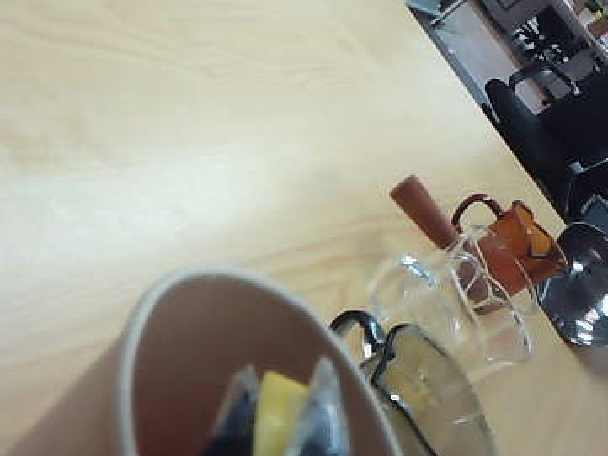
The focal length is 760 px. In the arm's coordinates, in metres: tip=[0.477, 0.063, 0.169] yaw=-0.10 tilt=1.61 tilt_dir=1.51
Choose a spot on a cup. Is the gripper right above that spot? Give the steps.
Cup: at (425, 392)
Where the gripper would land: (276, 423)
Error right in the picture ≈ 0.120 m
Error up in the picture ≈ 0.141 m
Picture right, in the arm's axes = (cos(yaw), sin(yaw)) = (cos(-0.10), sin(-0.10)) = (0.995, -0.100)
Picture up, in the arm's axes = (-sin(yaw), cos(yaw)) = (0.100, 0.995)
Move = error right · picture right + error up · picture up = 0.120 · (0.995, -0.100) + 0.141 · (0.100, 0.995) = (0.133, 0.128) m
New position = tip + move = (0.477, 0.063) + (0.133, 0.128) = (0.610, 0.191) m
Length of the move = √(0.133² + 0.128²) = 0.185 m
Lined up (within 0.02 m)? 0.185 ≥ 0.02, so no
